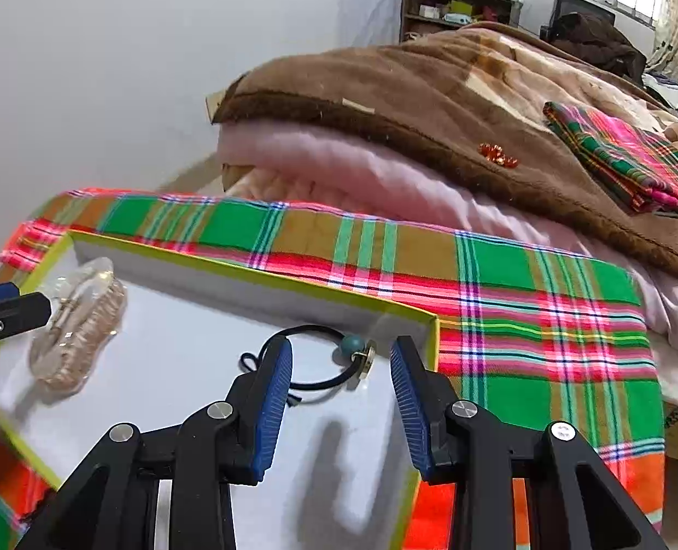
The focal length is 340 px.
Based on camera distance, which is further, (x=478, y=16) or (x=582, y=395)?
(x=478, y=16)

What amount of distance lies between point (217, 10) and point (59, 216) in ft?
3.078

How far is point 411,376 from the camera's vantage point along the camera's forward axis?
9.5 cm

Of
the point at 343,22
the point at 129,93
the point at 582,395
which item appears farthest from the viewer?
the point at 343,22

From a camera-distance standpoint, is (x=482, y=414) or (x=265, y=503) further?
(x=265, y=503)

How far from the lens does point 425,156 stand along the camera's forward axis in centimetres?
33.3

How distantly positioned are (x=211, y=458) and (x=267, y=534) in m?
0.097

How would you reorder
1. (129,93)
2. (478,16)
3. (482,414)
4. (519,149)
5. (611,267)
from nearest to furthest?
(482,414), (611,267), (519,149), (129,93), (478,16)

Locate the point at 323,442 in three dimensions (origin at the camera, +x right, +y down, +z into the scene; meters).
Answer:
(-0.007, 0.081, 0.148)

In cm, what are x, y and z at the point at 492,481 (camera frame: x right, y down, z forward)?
(3.1, 4.2, 5.4)

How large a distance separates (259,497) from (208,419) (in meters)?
0.088

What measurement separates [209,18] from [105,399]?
110.4cm

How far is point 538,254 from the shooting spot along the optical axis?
0.223m

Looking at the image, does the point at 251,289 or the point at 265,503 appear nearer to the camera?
the point at 265,503

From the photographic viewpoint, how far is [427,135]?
13.37 inches

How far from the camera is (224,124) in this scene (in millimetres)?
415

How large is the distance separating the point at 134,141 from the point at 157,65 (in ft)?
0.786

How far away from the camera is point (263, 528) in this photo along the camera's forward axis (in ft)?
0.393

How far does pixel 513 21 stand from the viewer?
137.1cm

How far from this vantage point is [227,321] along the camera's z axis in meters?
0.191

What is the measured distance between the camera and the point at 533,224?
0.310 m

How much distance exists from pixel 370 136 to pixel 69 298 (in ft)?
1.041

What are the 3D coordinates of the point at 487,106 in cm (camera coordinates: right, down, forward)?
(22.6, -25.4, 42.9)
